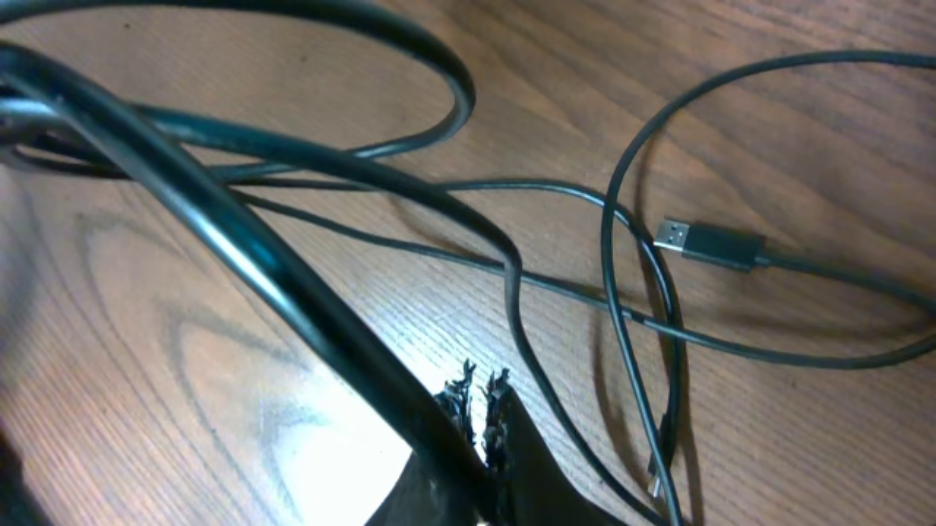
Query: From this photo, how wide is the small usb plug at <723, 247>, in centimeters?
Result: Roughly 1.6 centimeters.
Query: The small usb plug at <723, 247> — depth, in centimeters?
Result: Roughly 19.8 centimeters.
